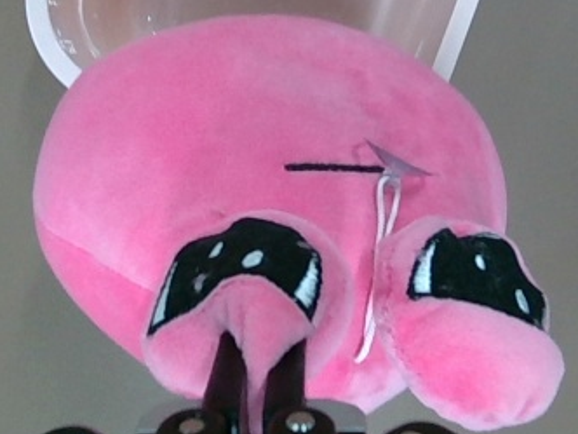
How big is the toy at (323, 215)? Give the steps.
Physical size ≈ 15.3 cm
Endpoints: (35, 183), (502, 235)
Size in the image = √((502 − 35)² + (235 − 183)²) = 470 px
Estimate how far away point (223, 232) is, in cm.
17.8
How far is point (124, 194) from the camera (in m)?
0.207
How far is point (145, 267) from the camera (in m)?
0.196
